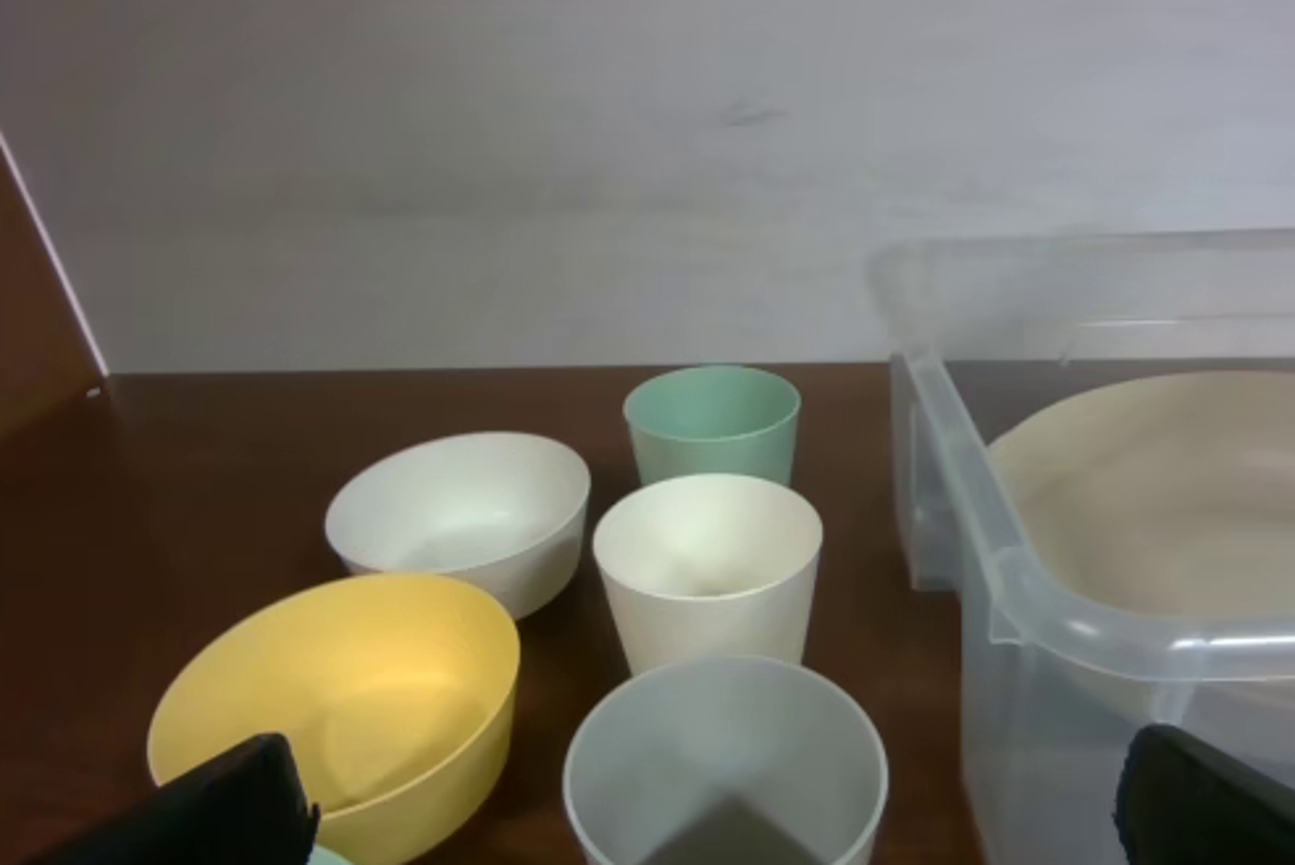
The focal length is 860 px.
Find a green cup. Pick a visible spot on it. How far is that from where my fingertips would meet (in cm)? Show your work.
Where the fingertips would meet: pixel (715, 777), depth ~ 9.5 cm
Green cup: pixel (710, 416), depth ~ 41.0 cm
Forward = object depth - fingertip depth = 41.0 - 9.5 = 31.5 cm
Right of the fingertips ~ -0.6 cm
Down from the fingertips ~ -6.2 cm
Straight-line distance = sqrt(forward**2 + right**2 + down**2) = sqrt(31.5**2 + (-0.6)**2 + (-6.2)**2) = 32.1 cm
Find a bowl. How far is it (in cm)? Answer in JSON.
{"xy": [366, 669], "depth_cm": 34.2}
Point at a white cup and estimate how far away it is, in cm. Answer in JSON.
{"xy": [705, 542], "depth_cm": 33.1}
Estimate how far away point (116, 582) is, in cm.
43.4
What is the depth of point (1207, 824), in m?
0.079
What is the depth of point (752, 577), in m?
0.328
